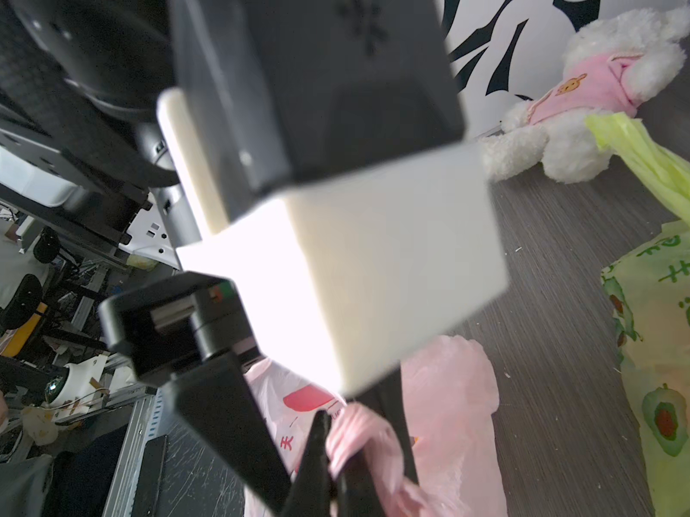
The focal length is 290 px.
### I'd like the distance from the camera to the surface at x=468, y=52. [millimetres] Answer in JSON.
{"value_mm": 519}

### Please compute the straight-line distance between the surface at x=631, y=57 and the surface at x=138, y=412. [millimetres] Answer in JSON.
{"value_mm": 1108}

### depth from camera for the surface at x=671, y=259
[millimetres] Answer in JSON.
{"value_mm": 215}

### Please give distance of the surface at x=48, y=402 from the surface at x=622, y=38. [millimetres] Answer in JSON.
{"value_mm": 1366}

